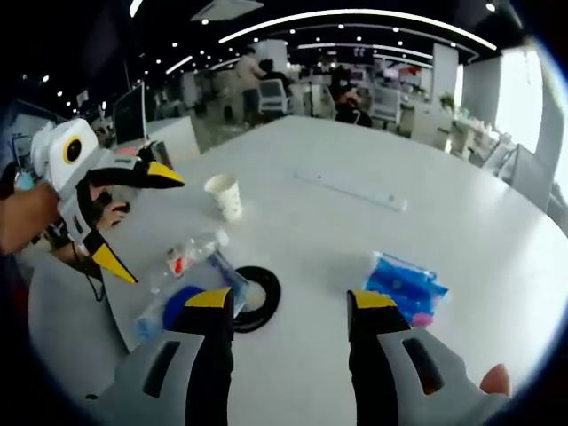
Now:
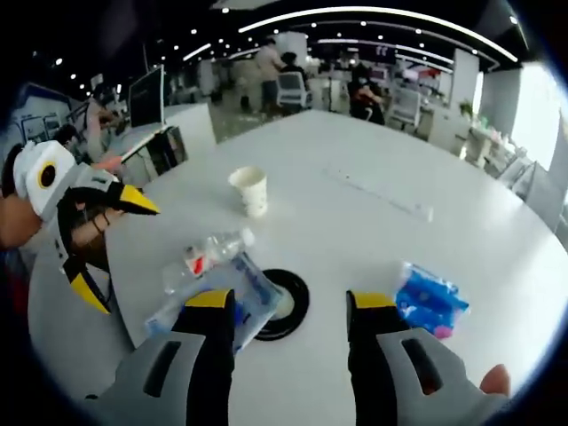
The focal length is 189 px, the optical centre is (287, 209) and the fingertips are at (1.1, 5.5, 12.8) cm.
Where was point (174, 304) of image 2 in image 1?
[159, 303]
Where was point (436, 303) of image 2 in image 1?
[411, 291]
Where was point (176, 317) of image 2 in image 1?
[162, 315]
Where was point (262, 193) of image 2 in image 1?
[235, 198]
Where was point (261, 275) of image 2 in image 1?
[234, 271]
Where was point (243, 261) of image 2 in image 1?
[217, 258]
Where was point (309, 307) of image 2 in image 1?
[281, 299]
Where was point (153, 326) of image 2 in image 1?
[141, 323]
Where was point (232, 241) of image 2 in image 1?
[208, 242]
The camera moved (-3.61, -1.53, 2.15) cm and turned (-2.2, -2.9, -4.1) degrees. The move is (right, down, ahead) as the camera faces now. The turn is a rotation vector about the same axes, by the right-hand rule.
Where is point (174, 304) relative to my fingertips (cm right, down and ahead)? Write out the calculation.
Match in image 1: (159, 303)
Lens distortion: large, but it has little effect on this depth
With the camera's turn undone = (159, 303) rotated by (2.2, 2.9, 4.1) degrees = (169, 283)
Shift in y = 283 - 304 = -21 px
Pixels from centre = 283 - 209 = 74 px
Depth = (focal length * move down - pixels from centre * move ahead) / shift = (189 * (-1.53) - 74 * 2.15) / (-21) = (-289.17 - 159.1) / (-21) = -448.27 / (-21) = 21.3 cm
Right of the camera ~ -16.5 cm
Down from the camera ~ 13.9 cm
Offset = (right, down, depth) - fingertips = (-16.5, 13.9, 21.3) - (1.1, 5.5, 12.8) = (-17.6, 8.4, 8.5) cm
Between the fingers? no
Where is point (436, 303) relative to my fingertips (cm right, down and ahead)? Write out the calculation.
Match in image 1: (411, 291)
Lens distortion: too large to triangulate
Depth ~ 18.8 cm
Right of the camera ~ 22.0 cm
Down from the camera ~ 14.0 cm
Offset = (right, down, depth) - fingertips = (22.0, 14.0, 18.8) - (1.1, 5.5, 12.8) = (20.9, 8.5, 6.0) cm
Between the fingers? no
